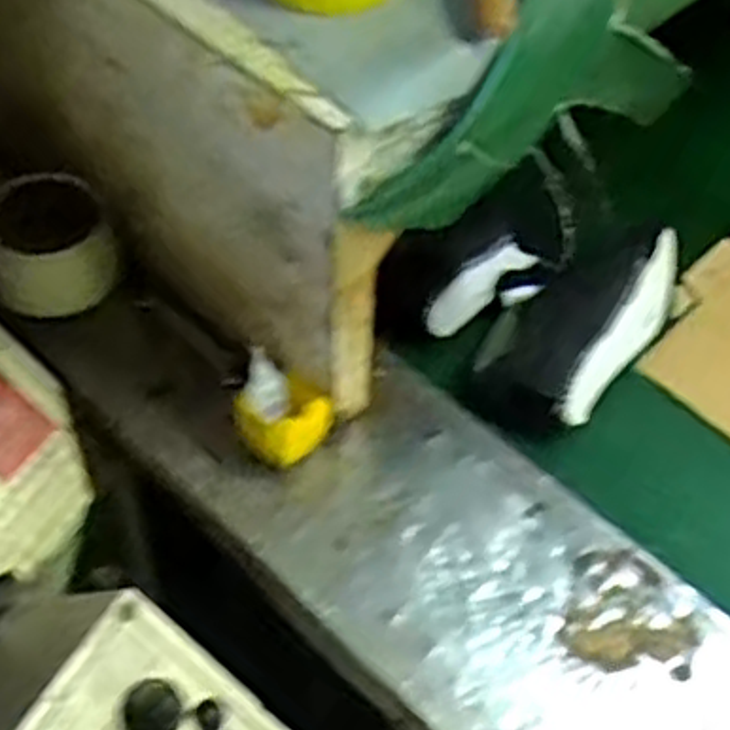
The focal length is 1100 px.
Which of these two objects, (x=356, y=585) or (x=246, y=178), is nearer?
(x=246, y=178)

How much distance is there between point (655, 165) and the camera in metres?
1.556

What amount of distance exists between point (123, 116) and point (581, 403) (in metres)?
0.472

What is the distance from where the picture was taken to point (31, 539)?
96.0 cm

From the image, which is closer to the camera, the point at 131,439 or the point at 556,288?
the point at 131,439

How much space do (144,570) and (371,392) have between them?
350 millimetres

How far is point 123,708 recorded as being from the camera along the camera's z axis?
2.419 ft

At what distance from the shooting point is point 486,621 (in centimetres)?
87.0

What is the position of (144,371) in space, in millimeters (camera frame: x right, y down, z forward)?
(-197, 5, 999)

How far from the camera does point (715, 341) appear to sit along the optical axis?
1.125 m

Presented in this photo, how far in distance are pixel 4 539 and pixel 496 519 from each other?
41.0 centimetres

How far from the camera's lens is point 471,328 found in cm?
108.1

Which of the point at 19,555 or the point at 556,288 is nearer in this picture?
the point at 19,555

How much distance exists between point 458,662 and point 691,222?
3.191 feet

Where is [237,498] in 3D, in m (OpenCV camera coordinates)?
(-0.105, 0.109, 0.919)

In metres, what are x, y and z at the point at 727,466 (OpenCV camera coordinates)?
(0.333, 0.093, 1.005)

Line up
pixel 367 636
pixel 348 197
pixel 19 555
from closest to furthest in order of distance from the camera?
pixel 348 197, pixel 367 636, pixel 19 555

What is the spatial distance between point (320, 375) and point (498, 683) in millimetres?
280

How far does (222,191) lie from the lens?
84.5 cm

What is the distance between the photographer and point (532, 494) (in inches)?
36.61

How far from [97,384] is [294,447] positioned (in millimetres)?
191

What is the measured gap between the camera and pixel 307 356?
92.3cm

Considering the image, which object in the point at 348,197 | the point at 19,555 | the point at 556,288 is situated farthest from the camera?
the point at 556,288
